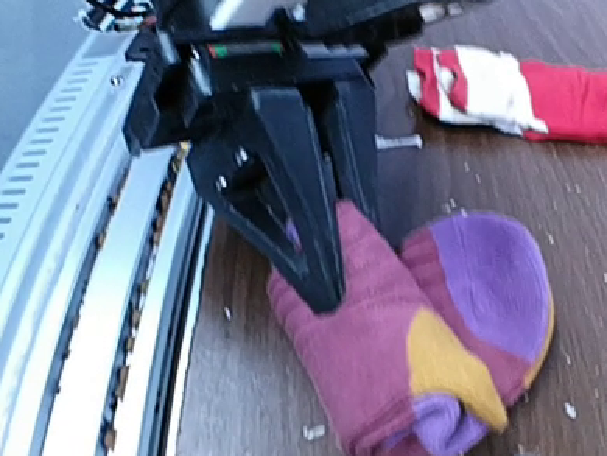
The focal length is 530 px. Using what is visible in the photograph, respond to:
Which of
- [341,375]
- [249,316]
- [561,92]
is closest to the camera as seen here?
[341,375]

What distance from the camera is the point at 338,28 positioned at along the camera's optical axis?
143 mm

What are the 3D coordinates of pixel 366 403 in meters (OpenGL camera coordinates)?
(0.018, -0.052, -0.149)

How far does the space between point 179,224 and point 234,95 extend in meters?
0.11

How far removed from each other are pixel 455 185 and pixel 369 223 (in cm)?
10.3

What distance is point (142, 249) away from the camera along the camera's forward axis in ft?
0.82

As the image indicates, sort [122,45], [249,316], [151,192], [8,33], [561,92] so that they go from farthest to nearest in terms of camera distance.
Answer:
[8,33] > [122,45] > [561,92] > [151,192] > [249,316]

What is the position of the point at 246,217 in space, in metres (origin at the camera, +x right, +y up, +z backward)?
(-0.022, 0.004, -0.201)

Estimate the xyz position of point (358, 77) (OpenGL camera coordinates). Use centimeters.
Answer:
(2.1, 5.8, -19.9)

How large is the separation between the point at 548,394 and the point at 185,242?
0.583ft

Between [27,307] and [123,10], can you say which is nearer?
[27,307]

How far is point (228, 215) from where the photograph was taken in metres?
0.21

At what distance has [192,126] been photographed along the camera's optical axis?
7.49 inches

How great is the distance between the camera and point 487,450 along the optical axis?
178 millimetres

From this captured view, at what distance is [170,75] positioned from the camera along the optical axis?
0.16 metres

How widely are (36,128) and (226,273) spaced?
0.18 meters

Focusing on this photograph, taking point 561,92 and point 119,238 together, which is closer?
point 119,238

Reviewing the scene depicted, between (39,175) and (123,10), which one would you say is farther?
(123,10)

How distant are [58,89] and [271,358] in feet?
0.85

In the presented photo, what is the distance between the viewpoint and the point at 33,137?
309 millimetres

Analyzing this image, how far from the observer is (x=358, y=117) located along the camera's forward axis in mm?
192

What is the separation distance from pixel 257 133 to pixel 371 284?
0.06m

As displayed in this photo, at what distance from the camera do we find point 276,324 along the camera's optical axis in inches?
8.70
